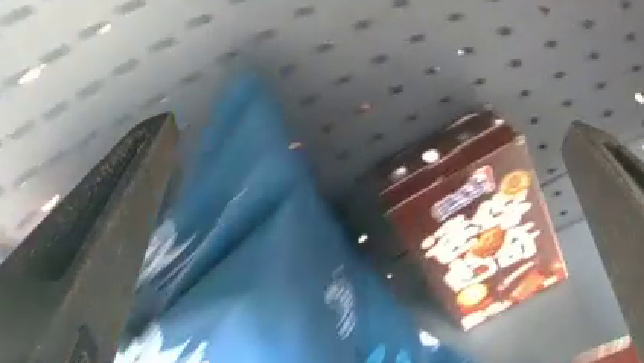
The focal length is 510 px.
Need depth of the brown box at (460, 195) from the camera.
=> Approx. 309 millimeters.
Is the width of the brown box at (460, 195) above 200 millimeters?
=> Nope.
